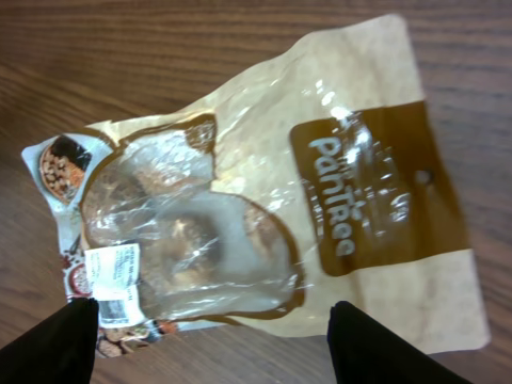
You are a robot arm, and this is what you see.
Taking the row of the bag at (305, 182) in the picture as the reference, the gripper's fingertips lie below it.
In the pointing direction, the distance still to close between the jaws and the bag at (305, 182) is 2.6 inches.
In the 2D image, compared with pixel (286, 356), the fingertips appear higher.
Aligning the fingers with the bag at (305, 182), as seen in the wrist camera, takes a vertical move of 0.5 inches up.
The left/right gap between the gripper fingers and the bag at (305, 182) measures 1.5 inches right.
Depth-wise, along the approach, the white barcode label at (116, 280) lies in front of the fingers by 3.5 inches.
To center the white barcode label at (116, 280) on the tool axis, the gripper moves 2.3 inches left and 2.3 inches down.
